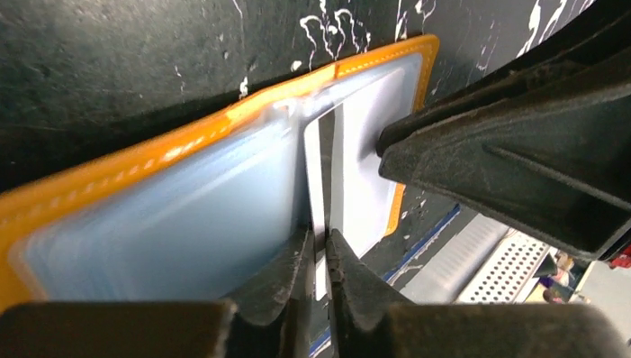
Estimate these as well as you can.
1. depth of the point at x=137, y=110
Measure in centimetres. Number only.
8.2
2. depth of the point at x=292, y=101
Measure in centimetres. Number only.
11.1
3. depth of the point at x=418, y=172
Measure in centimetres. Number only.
13.4
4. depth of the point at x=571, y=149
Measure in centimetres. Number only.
12.1
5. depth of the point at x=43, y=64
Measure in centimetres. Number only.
6.6
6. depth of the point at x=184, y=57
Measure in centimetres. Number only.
8.4
